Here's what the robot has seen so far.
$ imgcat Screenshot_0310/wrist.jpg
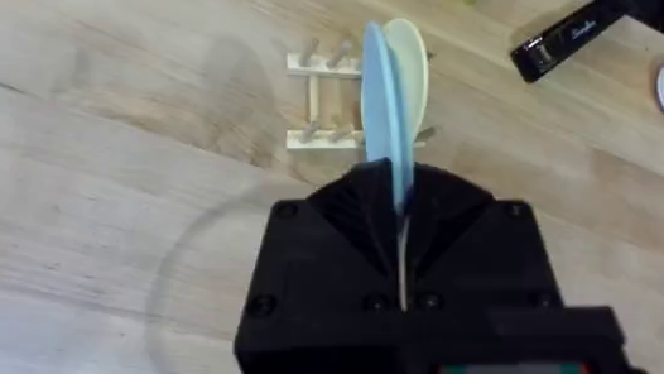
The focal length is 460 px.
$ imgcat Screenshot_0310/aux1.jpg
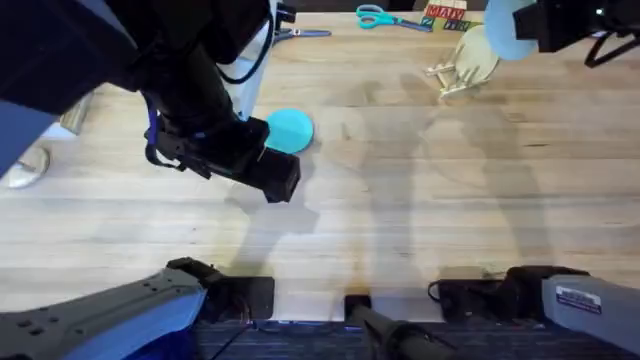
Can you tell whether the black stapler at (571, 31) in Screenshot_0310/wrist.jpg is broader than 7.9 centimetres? no
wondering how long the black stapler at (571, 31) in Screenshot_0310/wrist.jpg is close to 14.0 centimetres
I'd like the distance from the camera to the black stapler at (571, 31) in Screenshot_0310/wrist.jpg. About 45.0 centimetres.
